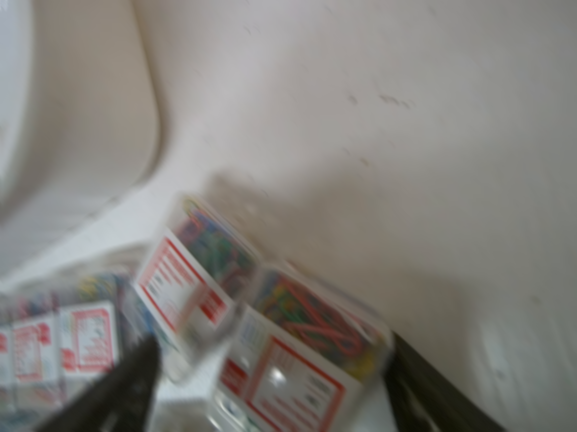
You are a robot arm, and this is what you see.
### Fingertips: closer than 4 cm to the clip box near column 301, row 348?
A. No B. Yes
B

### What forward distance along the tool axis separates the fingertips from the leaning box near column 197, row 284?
1.6 cm

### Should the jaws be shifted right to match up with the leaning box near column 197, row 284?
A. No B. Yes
A

